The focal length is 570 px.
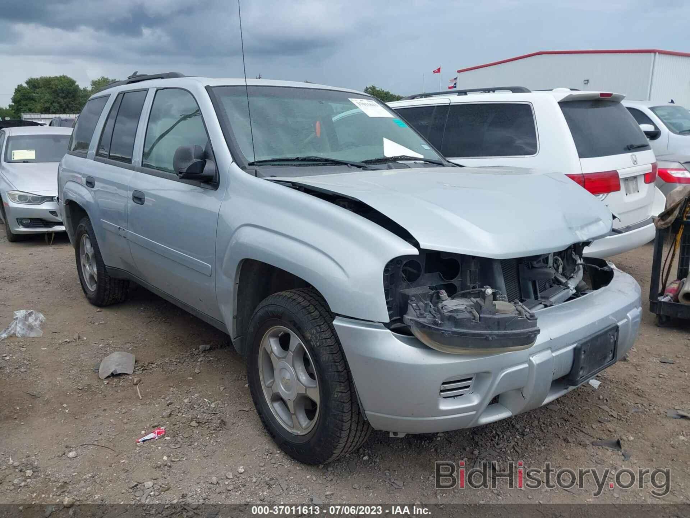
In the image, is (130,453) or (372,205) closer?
(372,205)

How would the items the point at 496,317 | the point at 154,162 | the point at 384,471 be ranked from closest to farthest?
1. the point at 496,317
2. the point at 384,471
3. the point at 154,162

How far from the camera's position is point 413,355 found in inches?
88.0

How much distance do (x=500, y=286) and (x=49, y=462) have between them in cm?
239

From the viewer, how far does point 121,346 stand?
4.31 meters

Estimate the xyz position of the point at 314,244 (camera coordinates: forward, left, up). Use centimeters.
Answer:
(250, 14, 6)

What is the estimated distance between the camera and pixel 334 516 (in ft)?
8.09

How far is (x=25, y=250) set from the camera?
7977mm

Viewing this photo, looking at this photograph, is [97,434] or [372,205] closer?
[372,205]

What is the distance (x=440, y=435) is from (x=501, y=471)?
40cm

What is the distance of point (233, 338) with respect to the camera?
322 cm

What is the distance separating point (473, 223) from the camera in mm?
2441

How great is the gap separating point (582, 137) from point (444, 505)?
3.58 metres

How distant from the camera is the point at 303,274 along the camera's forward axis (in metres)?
2.52

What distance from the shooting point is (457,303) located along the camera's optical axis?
231cm

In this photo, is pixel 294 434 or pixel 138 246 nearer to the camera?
pixel 294 434

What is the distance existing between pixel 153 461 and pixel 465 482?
1.55 meters

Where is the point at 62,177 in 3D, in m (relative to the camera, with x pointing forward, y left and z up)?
(5.30, 2.63, 0.76)

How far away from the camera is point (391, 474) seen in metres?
2.74

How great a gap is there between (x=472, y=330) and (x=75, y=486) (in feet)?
6.55

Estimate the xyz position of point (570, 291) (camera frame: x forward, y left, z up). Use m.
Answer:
(2.92, -1.16, -0.17)

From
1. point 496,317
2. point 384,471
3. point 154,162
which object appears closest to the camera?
point 496,317

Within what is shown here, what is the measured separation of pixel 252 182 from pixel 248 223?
0.75 feet
